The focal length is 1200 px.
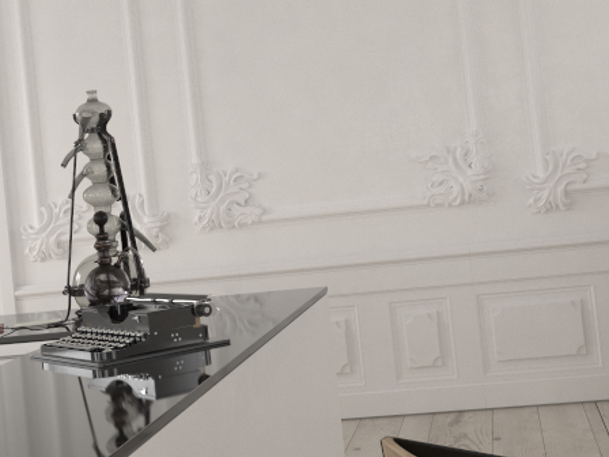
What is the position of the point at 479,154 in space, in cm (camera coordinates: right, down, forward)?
(86, -37, 592)

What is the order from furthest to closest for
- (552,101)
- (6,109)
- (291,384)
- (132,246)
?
(6,109)
(552,101)
(132,246)
(291,384)

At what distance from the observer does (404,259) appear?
19.7 feet

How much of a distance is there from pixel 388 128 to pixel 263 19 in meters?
0.85

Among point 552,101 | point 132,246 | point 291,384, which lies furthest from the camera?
point 552,101

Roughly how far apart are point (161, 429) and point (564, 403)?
171 inches

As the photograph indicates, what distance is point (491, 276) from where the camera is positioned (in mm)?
5952

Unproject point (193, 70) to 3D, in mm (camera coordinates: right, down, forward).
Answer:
(-569, -814, 6135)

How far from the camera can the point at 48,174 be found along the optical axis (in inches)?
248

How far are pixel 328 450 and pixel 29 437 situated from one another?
174 cm

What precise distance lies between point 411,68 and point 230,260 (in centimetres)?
134

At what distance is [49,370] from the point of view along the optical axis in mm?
2533

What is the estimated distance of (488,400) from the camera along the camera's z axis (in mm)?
5987

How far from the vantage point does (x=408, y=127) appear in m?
6.00

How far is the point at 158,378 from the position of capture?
227 centimetres

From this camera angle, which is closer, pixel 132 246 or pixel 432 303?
pixel 132 246

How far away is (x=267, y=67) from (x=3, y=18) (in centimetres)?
144

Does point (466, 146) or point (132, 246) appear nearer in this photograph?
point (132, 246)

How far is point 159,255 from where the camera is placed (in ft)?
20.4

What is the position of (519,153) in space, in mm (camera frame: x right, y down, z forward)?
(1064, -373, 5916)

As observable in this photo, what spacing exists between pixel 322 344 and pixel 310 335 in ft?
0.69

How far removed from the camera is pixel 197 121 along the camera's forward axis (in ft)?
20.2

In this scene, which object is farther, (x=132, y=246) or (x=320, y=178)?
(x=320, y=178)
